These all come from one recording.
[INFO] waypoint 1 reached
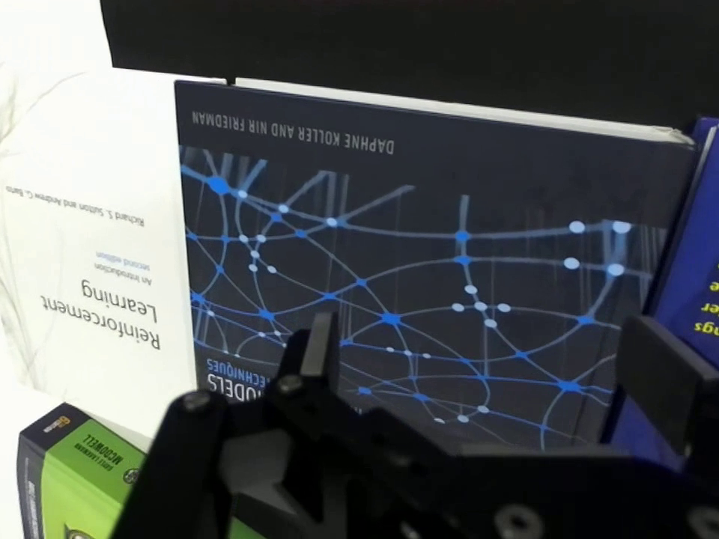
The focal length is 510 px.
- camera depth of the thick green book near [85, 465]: 43 centimetres
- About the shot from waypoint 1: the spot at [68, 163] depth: 30 centimetres
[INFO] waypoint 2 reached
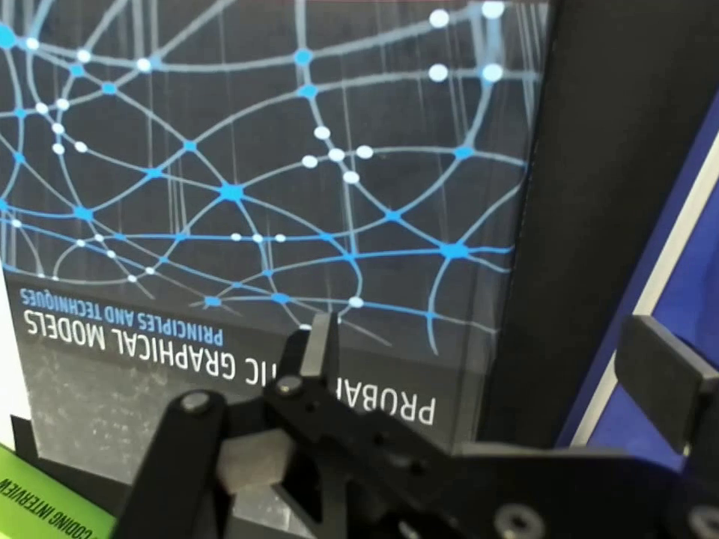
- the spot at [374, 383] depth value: 19 centimetres
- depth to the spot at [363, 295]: 18 centimetres
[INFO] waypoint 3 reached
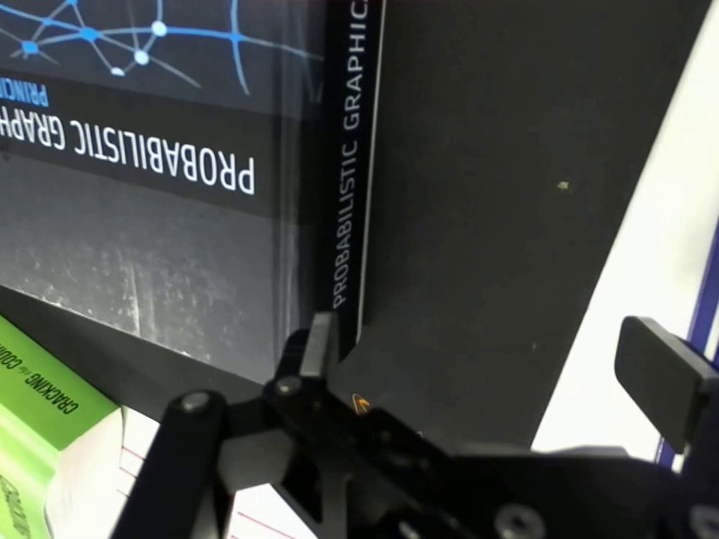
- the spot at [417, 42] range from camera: 16 centimetres
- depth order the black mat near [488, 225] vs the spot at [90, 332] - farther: The spot at [90, 332]
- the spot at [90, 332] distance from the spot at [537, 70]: 28 centimetres
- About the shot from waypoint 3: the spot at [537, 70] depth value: 15 centimetres
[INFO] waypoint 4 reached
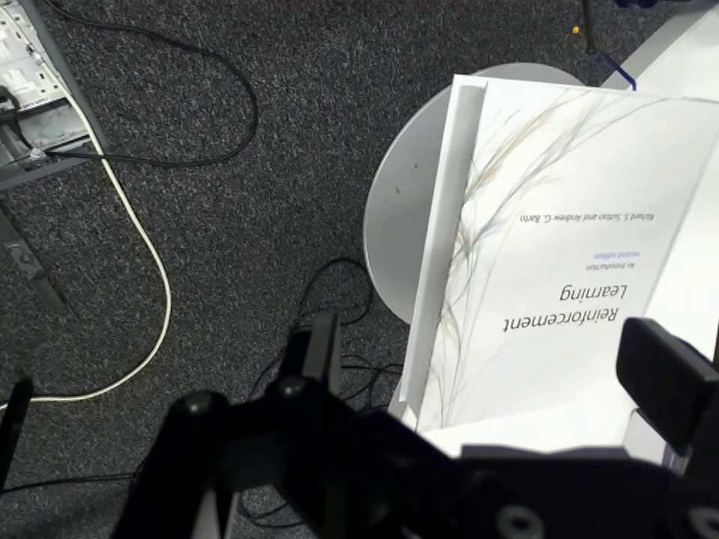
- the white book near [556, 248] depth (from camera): 32 centimetres
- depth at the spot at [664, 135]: 31 centimetres
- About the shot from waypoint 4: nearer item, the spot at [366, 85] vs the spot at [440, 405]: The spot at [440, 405]
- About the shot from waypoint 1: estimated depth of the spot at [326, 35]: 25 centimetres
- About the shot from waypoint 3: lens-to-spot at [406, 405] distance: 23 centimetres
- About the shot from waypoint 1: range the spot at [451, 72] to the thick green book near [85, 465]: 41 centimetres
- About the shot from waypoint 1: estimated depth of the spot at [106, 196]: 30 centimetres
